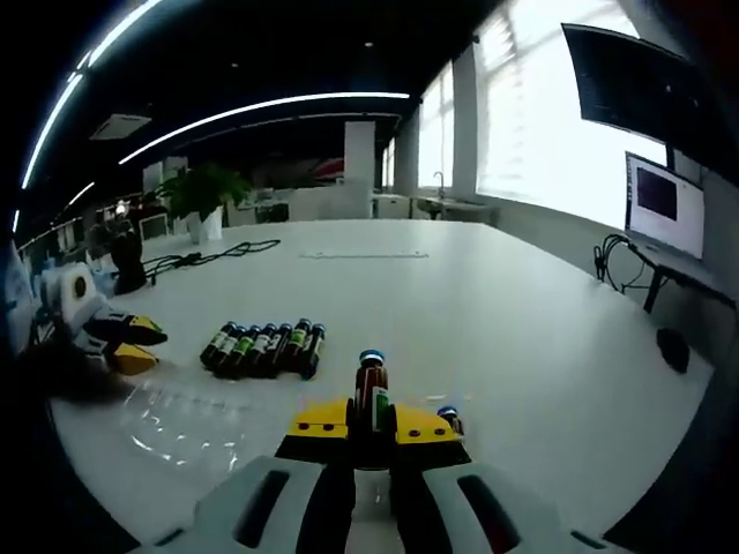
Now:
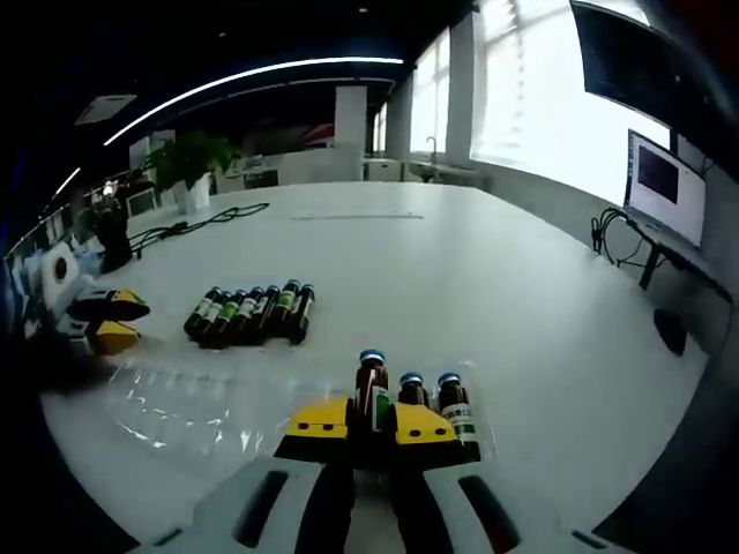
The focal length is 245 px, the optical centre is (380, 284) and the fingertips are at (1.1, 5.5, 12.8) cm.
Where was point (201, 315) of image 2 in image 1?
[217, 347]
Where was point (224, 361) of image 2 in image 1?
[239, 391]
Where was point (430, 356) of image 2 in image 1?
[431, 389]
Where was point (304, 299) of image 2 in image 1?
[314, 338]
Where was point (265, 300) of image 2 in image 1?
[278, 337]
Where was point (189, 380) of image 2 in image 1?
[205, 405]
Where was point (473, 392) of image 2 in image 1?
[470, 424]
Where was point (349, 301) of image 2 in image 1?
[357, 340]
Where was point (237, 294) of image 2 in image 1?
[251, 330]
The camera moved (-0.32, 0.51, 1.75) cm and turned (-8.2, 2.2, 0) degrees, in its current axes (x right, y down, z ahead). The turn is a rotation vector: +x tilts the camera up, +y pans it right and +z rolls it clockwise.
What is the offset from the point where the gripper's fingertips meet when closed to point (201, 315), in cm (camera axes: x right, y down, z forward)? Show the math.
In image 1: (217, 347)
Lens distortion: too large to triangulate
Estimated depth ~ 18.8 cm
Right of the camera ~ -17.2 cm
Down from the camera ~ 3.0 cm
Offset = (right, down, depth) - fingertips = (-17.2, 3.0, 18.8) - (1.1, 5.5, 12.8) = (-18.3, -2.5, 6.0) cm
Would the fingertips close on that exact spot? no
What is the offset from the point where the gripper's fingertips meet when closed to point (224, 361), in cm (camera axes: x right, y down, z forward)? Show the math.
In image 1: (239, 391)
Lens distortion: too large to triangulate
Estimated depth ~ 16.3 cm
Right of the camera ~ -12.7 cm
Down from the camera ~ 6.3 cm
Offset = (right, down, depth) - fingertips = (-12.7, 6.3, 16.3) - (1.1, 5.5, 12.8) = (-13.8, 0.8, 3.5) cm
Would the fingertips close on that exact spot? no
